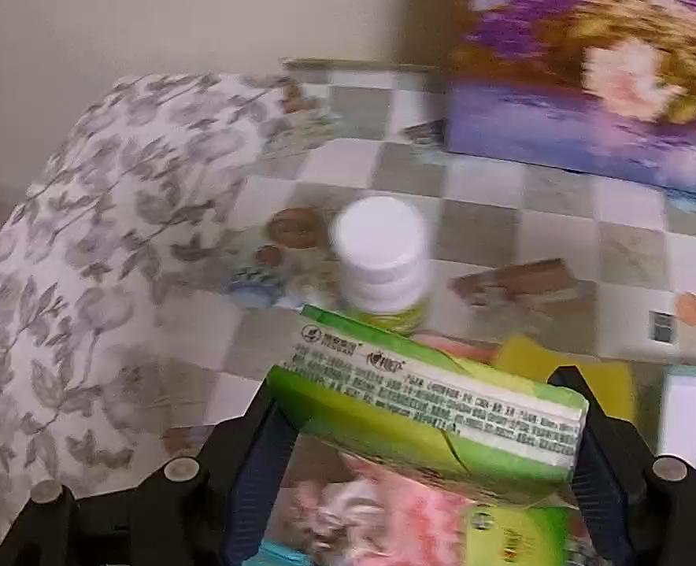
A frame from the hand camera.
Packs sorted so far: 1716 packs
Q1. Estimate depth: the surface at (619, 228).
A1. approximately 14.2 inches

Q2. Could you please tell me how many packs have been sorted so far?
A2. 1716 packs

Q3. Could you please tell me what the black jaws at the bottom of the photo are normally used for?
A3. Gripping and holding objects

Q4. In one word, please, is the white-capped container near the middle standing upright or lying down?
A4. Upright

Q5. ok so the surface at (113, 260) and the green pack at (435, 404), which one is further away from the camera in this shot
A5. the surface at (113, 260)

Q6. What's the range from the camera to the surface at (246, 242)?
A6. approximately 16.0 inches

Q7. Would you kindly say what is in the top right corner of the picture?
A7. It is a colourful boxy or panel-like item printed with flowers.

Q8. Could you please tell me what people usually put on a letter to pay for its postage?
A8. A postage stamp

